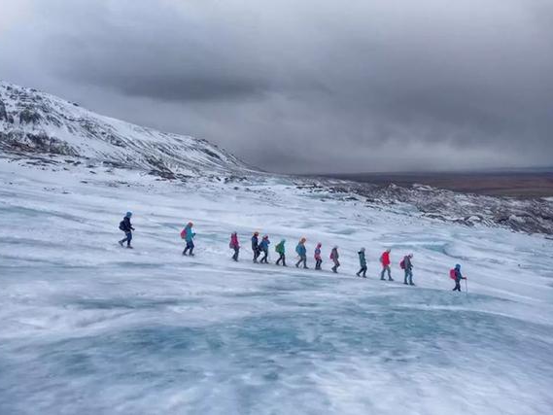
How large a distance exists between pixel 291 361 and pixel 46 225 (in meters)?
20.5

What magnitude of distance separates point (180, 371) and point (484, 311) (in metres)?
11.2

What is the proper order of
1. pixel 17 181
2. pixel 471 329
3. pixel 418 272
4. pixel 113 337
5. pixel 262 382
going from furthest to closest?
pixel 17 181
pixel 418 272
pixel 471 329
pixel 113 337
pixel 262 382

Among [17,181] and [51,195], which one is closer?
[51,195]

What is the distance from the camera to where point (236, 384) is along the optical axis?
7153 mm

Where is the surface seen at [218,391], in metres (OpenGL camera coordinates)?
(-0.83, -2.62, -6.82)

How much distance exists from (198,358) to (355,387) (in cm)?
277

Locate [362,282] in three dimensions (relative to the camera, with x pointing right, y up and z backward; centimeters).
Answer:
(363, -318, -2025)

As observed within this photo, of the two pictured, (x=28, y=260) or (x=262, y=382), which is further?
(x=28, y=260)

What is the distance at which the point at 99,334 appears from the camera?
9563 millimetres

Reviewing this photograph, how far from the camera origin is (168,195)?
5552cm

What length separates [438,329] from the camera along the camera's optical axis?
11550mm

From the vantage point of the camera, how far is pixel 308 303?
14137 millimetres

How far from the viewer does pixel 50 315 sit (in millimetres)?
10654

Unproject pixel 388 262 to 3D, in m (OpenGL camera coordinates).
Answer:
(5.46, -2.70, -23.26)

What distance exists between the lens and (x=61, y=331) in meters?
9.76

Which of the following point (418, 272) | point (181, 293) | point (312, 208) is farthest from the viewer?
point (312, 208)

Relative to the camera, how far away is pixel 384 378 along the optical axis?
7653 mm

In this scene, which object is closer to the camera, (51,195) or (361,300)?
(361,300)

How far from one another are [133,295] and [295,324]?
189 inches

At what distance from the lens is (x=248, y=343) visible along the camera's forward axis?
9406mm

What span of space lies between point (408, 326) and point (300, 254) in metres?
11.8

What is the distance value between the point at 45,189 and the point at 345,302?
38719 mm
